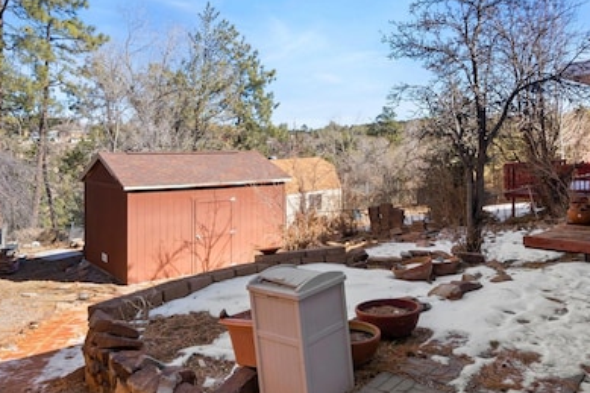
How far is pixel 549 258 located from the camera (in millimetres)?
6660

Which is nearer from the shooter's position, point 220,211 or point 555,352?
point 555,352

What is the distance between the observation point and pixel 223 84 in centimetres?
2179

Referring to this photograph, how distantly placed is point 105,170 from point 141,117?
7.70m

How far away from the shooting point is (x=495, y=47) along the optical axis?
773 centimetres

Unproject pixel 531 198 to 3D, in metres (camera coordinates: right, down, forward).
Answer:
(4.95, 0.00, 10.07)

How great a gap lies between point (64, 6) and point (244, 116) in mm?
9025

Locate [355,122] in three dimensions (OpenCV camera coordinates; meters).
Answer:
(2.95, -3.67, 23.03)

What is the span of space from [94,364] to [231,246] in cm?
932

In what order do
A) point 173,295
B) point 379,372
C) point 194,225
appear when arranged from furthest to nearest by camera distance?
point 194,225 → point 173,295 → point 379,372

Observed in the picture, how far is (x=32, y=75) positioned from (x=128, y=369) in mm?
17429

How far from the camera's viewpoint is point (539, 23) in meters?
10.3

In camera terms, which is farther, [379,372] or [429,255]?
[429,255]

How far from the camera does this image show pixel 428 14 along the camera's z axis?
7229 millimetres

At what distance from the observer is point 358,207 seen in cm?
1239

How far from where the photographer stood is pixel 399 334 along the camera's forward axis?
13.0 ft

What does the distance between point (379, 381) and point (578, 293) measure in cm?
282

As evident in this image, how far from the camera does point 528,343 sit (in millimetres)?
3738

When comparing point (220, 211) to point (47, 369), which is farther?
point (220, 211)

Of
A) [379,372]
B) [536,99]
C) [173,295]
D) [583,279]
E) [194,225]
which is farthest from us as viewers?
[194,225]

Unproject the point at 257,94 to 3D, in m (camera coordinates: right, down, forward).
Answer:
(-1.91, -5.16, 23.62)

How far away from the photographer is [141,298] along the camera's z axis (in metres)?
6.09

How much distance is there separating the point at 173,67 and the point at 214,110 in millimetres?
2635
